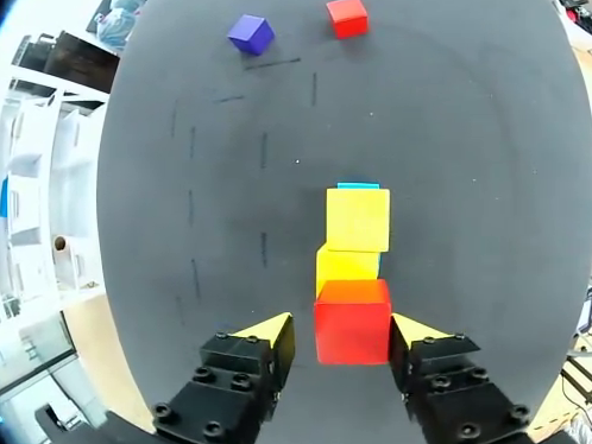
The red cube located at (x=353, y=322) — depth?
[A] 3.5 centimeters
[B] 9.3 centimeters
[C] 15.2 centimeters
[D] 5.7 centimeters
B

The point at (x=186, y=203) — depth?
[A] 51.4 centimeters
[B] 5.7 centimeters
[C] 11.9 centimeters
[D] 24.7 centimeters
D

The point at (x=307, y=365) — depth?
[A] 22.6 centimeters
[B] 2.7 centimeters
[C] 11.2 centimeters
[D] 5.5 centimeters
A

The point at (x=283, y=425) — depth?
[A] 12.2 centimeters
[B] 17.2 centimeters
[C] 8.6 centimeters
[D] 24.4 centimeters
D

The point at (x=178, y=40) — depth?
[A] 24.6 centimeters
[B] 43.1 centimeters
A

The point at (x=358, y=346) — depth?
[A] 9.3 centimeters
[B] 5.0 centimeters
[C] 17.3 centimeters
A

